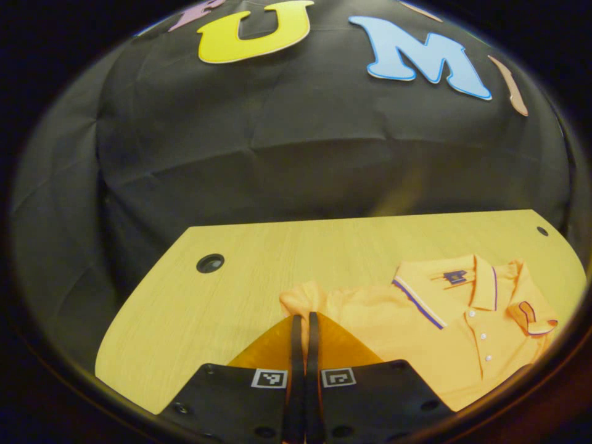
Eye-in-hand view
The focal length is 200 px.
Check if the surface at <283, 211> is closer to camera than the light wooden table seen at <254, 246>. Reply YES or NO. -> NO
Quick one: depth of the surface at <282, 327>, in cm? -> Looks like 11 cm.
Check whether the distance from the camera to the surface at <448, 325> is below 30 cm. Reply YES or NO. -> YES
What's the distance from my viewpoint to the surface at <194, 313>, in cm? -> Its depth is about 22 cm.
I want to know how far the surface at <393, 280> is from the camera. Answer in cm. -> 24 cm from the camera.
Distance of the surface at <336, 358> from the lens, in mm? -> Around 77 mm.
